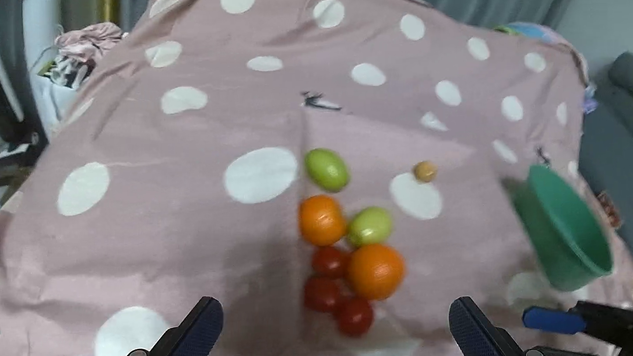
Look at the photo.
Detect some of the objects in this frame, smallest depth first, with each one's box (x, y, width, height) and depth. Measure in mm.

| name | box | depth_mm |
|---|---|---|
| red tomato | [335, 298, 39, 39] | 179 |
| red tomato | [304, 276, 42, 37] | 185 |
| orange fruit | [347, 244, 58, 56] | 192 |
| red tomato | [312, 246, 37, 33] | 206 |
| orange fruit | [299, 195, 48, 51] | 212 |
| green fruit | [348, 207, 45, 41] | 229 |
| green fruit | [305, 148, 46, 45] | 262 |
| small brown ball | [413, 161, 24, 22] | 323 |

